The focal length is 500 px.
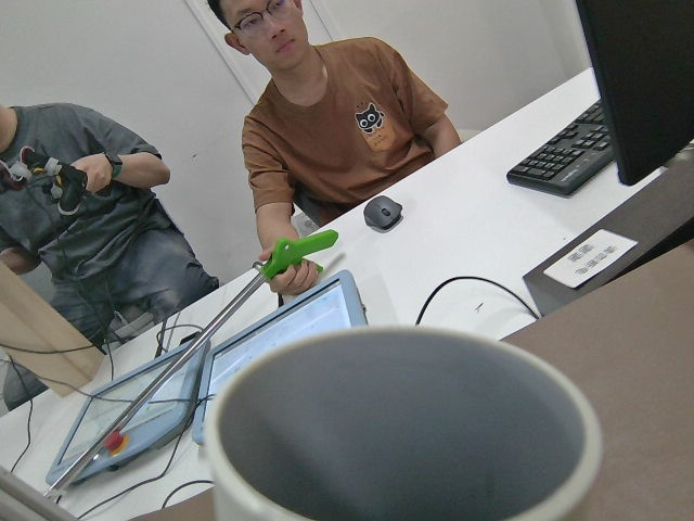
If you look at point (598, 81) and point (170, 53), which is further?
point (170, 53)

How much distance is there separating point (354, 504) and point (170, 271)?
4.014 feet

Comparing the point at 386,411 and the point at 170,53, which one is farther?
the point at 170,53

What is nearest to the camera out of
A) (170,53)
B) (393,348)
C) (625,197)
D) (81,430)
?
(393,348)

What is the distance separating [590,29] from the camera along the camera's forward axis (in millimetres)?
382

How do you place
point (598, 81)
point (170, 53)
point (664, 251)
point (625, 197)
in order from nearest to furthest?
point (598, 81), point (664, 251), point (625, 197), point (170, 53)

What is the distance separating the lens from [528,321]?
58.8 cm

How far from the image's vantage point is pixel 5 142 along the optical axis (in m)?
1.432

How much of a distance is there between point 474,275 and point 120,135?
49.00 inches

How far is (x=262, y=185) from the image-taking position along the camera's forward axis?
123.0 cm

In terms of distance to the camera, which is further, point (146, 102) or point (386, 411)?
point (146, 102)

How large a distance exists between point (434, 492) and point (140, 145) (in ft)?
5.186

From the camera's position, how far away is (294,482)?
0.466 ft

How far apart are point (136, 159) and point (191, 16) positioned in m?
0.868

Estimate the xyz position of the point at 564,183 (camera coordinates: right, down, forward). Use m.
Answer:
(0.317, -0.110, 0.735)

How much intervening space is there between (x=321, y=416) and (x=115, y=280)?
142.6 centimetres

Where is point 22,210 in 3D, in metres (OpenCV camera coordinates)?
(-0.922, -0.138, 1.415)

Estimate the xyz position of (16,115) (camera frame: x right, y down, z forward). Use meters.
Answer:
(-0.972, -0.420, 1.464)

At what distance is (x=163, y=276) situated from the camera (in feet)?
4.228

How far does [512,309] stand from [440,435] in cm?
50.1

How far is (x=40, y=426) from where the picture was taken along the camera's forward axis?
111.1 centimetres

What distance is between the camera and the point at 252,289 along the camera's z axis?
0.898 metres

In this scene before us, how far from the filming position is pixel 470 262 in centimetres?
73.7
